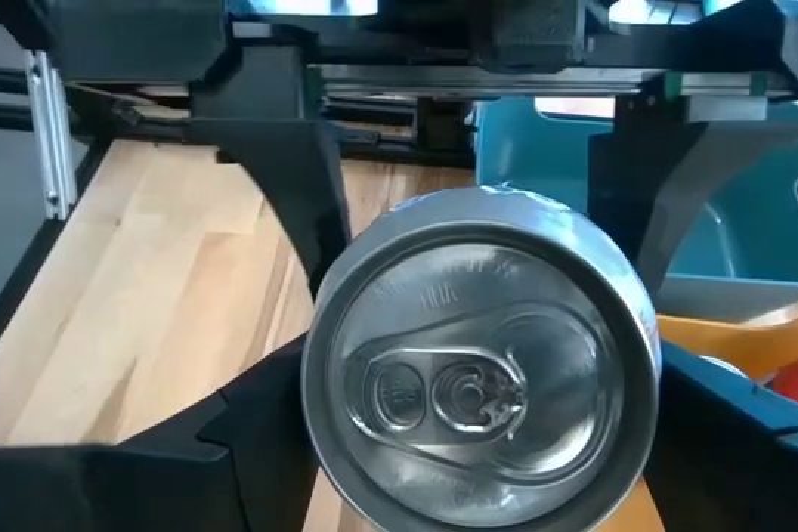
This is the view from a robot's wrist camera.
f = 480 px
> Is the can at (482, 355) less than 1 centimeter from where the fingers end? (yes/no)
no
